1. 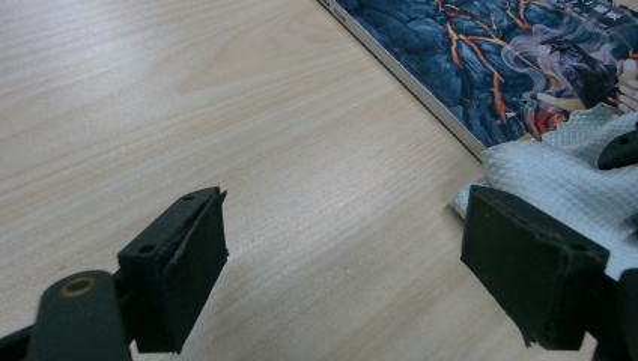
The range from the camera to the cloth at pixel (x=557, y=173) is 4.8 inches.
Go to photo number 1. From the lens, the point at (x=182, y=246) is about 2.6 inches away.
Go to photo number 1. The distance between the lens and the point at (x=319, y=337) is 4.5 inches.
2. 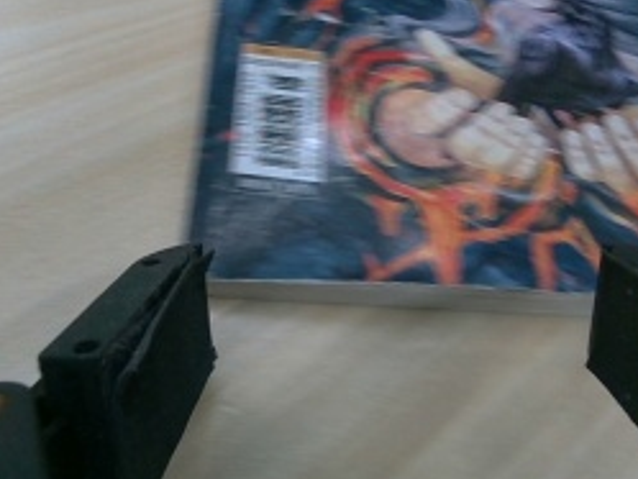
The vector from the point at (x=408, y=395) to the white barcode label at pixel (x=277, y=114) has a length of 2.8 inches.
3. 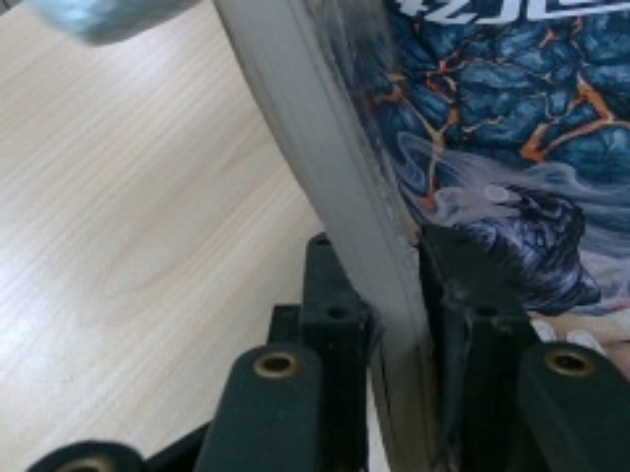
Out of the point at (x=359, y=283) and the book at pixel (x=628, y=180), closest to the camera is the point at (x=359, y=283).
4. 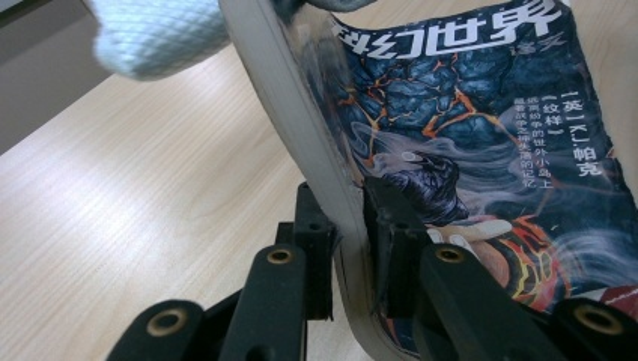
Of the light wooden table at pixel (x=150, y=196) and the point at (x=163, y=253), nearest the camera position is the point at (x=163, y=253).
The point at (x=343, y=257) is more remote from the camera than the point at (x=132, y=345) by 1.4 inches.
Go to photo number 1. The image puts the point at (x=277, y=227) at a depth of 5.2 inches.
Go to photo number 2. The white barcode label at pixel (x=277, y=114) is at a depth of 5.1 inches.
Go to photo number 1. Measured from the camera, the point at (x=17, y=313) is 4.1 inches away.
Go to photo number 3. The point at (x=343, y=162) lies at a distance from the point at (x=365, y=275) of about 0.7 inches.
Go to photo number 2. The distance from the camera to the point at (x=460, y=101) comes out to 5.7 inches.
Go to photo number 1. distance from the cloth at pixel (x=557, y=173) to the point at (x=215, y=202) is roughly 4.8 inches
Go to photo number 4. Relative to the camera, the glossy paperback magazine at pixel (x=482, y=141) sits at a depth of 4.9 inches.
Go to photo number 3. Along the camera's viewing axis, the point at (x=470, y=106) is 5.4 inches out.
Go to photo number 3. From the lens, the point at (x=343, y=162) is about 2.9 inches away.
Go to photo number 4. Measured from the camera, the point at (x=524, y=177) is 4.4 inches away.
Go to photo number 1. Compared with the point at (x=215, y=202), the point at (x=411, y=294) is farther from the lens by 1.6 inches.
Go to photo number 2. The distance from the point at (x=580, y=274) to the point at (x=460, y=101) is 2.1 inches.
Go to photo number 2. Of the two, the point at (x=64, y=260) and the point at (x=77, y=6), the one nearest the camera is the point at (x=64, y=260).
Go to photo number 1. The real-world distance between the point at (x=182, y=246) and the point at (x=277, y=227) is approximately 2.6 inches.
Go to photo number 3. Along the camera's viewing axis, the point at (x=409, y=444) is 3.5 inches out.
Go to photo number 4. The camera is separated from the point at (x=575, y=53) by 4.8 inches.
